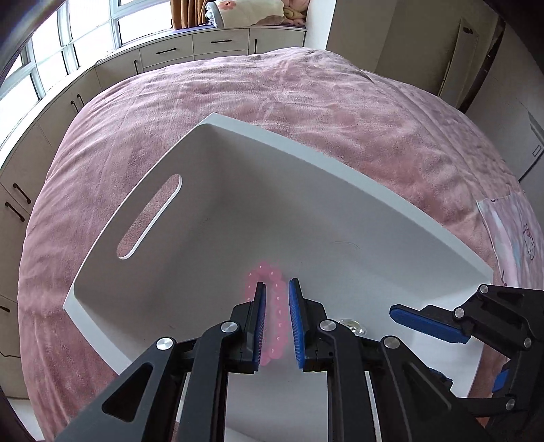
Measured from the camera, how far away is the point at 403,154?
239mm

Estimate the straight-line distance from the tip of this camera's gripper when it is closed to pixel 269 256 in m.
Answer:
0.074

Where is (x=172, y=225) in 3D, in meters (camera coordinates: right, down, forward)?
(-0.089, -0.008, 0.169)

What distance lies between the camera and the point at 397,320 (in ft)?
0.367

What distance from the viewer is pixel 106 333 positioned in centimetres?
8.7

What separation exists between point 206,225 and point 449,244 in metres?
0.221

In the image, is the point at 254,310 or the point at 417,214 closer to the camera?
the point at 254,310

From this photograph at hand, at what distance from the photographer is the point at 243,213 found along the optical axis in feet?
0.709

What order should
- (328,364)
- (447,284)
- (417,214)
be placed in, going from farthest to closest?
(447,284) → (417,214) → (328,364)

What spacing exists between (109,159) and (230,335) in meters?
0.321

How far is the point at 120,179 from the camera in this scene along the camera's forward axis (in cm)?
21.9

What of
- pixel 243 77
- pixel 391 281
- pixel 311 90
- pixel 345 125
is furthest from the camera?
pixel 243 77

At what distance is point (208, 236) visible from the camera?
0.676 feet

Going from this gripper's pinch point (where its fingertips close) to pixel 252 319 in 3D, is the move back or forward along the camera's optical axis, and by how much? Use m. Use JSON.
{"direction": "back", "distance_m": 0.043}

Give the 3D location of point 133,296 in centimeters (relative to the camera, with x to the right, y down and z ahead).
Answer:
(-12.2, 5.3, 14.5)

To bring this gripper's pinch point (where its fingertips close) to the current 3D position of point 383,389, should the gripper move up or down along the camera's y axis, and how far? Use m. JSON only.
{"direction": "down", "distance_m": 0.019}

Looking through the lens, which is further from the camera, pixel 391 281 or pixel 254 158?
pixel 391 281

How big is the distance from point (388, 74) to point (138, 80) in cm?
147.9

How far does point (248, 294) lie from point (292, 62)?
0.482 metres

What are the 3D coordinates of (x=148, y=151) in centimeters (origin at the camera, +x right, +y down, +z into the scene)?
(-17.8, -11.8, 24.0)

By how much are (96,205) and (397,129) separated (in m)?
0.448

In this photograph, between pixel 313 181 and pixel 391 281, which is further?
pixel 391 281

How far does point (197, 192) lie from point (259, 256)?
0.085m

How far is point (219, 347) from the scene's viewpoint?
0.216 feet

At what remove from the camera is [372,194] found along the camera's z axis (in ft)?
0.399

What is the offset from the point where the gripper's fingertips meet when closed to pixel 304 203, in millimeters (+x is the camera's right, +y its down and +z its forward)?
(25, -60, 36)

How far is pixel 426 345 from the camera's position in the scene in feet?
0.498
